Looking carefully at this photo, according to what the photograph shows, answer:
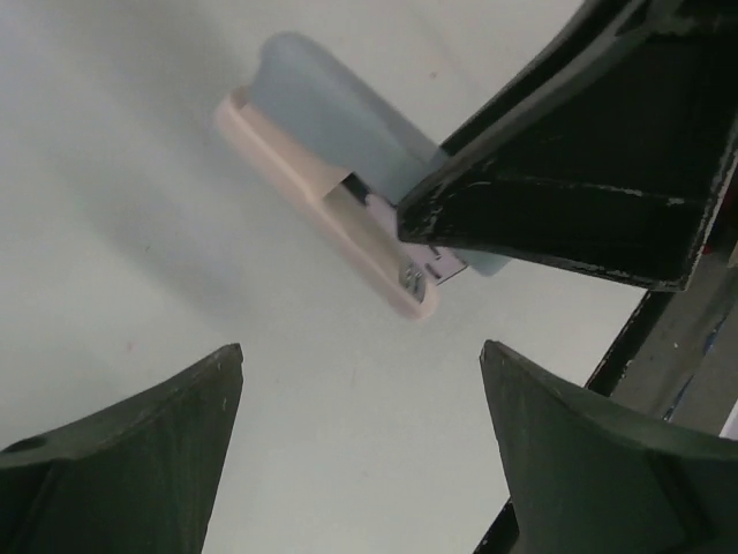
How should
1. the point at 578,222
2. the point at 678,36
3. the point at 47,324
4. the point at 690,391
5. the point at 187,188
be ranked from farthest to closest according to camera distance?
the point at 690,391 > the point at 187,188 > the point at 47,324 > the point at 578,222 > the point at 678,36

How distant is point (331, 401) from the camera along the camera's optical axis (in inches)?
10.05

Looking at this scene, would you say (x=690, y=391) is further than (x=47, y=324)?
Yes

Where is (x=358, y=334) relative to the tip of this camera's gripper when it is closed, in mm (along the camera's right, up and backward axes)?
(-7, -14, -115)

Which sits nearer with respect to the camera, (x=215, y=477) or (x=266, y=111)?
(x=215, y=477)

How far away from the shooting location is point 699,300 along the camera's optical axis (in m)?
0.38

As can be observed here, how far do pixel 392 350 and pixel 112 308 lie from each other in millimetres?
151

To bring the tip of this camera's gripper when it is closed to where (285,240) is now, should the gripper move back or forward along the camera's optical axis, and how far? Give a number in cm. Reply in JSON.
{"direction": "forward", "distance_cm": 10.0}

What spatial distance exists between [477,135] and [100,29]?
201mm

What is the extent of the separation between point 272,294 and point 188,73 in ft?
0.41

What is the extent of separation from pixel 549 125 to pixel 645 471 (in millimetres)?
87

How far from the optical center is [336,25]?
269 mm

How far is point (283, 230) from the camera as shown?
25.0cm

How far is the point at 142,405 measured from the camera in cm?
8.8

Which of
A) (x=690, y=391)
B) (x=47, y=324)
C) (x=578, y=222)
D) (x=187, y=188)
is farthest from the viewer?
(x=690, y=391)

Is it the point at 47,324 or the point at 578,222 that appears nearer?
the point at 578,222

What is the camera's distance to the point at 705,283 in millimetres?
388

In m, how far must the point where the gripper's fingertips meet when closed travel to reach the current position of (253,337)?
0.11

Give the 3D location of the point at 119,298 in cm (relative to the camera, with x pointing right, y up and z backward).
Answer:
(-12.2, -0.8, -21.5)

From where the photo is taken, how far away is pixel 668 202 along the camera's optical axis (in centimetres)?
11.5

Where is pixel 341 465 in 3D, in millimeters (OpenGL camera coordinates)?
(-18, -105, -255)

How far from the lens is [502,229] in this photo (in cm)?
13.3

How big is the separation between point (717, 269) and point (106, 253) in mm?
469

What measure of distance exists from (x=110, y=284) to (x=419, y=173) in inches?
6.36

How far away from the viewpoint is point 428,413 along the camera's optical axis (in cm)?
28.0

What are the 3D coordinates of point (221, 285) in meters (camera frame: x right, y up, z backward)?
(-0.079, -0.003, -0.235)

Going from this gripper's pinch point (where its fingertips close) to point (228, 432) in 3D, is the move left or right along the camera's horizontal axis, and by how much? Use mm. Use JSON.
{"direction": "left", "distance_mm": 39}
